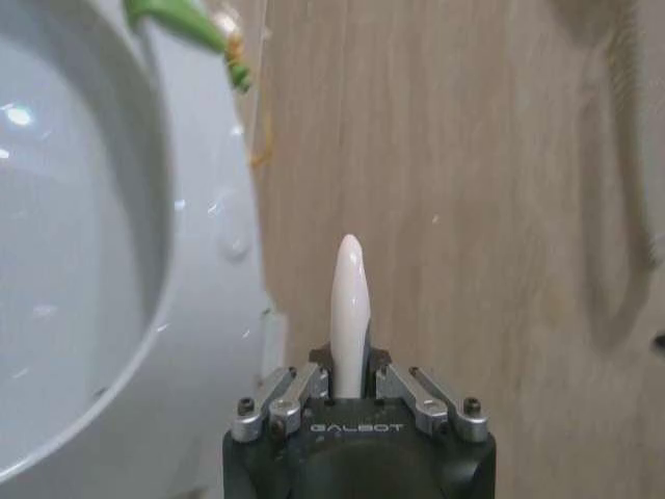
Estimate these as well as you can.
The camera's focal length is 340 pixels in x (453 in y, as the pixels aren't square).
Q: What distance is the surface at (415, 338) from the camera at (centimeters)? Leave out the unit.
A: 54.1
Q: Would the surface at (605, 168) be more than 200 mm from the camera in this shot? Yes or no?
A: yes
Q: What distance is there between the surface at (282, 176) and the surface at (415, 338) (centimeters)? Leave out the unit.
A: 41.3
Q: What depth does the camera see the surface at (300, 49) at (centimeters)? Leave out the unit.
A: 83.0
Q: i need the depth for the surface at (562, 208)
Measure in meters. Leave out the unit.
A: 0.456
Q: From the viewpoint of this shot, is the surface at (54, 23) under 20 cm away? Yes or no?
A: no
